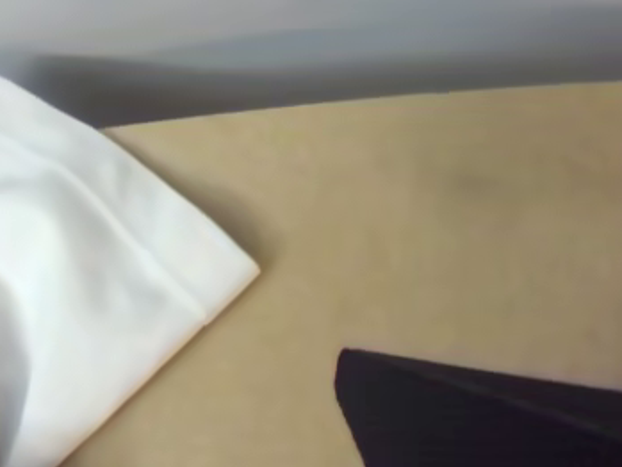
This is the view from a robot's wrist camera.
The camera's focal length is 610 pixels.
Tell me how far into the scene the spot at pixel column 594, row 352 sits, measured from the camera. Measure in cm. Just the number.
20.2

Camera-to-spot at pixel column 0, row 434 range (cm)? Just the number.
19.8

What's the distance to the spot at pixel column 360, row 191 from the camera position (cm)? Just the number.
22.1

How far is the spot at pixel column 0, row 434 away from the spot at pixel column 211, row 407 (cm)? Just the number.
8.1

